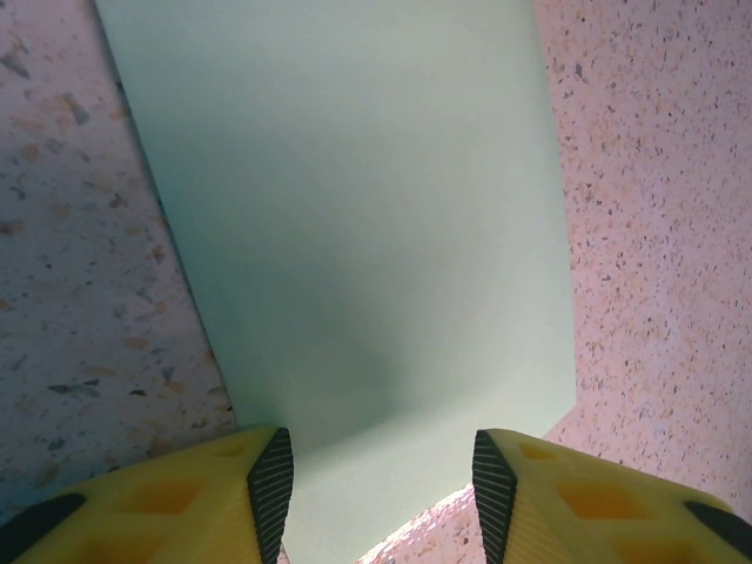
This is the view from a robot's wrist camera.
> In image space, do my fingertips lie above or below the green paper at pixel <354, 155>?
below
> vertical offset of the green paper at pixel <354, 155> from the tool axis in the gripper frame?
up: 5.2 centimetres
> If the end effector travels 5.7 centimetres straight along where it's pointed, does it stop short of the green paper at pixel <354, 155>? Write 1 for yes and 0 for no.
0
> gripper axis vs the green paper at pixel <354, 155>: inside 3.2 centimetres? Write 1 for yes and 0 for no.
0
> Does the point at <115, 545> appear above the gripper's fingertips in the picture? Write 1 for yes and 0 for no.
0
